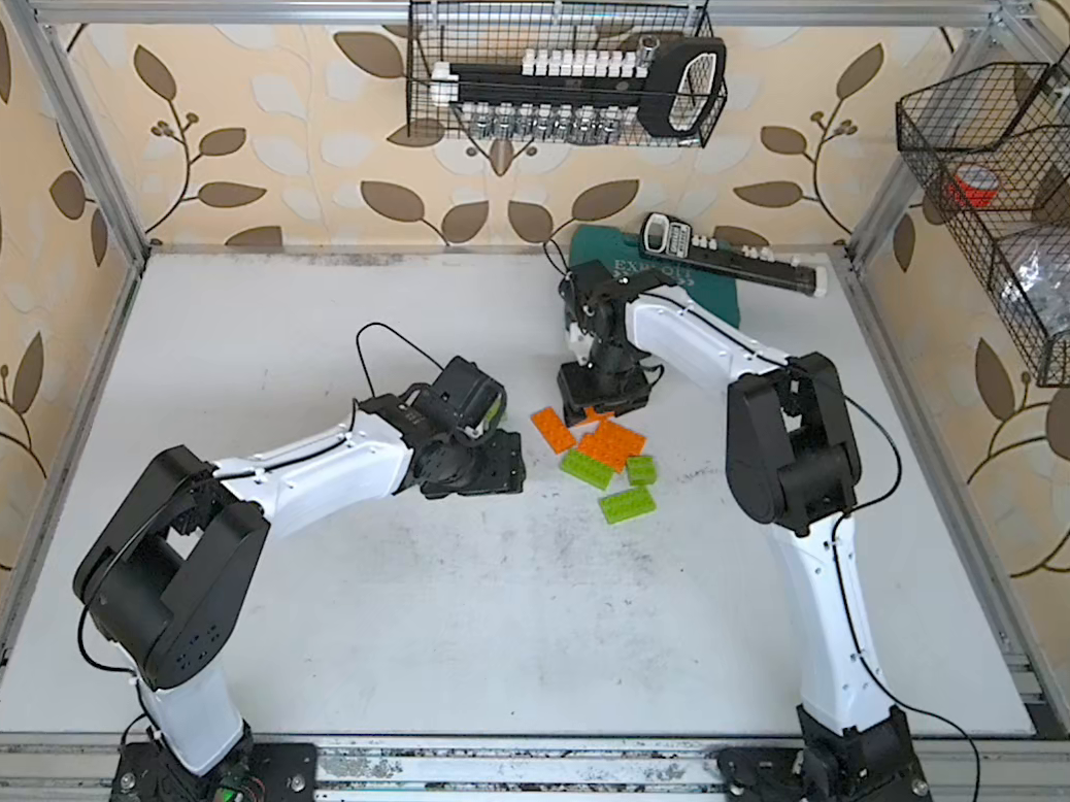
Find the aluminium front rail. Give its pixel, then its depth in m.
(608, 790), 0.766 m
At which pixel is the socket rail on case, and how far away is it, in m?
(662, 235), 1.160 m
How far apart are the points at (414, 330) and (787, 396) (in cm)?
37.5
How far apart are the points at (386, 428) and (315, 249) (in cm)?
65.9
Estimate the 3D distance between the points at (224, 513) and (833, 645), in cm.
51.5
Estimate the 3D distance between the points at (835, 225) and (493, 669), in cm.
88.8
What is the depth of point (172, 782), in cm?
69.9
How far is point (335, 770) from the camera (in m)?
0.768
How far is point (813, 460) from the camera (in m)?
0.625
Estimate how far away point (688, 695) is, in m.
0.818
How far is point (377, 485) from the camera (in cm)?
61.9
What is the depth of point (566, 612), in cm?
87.1
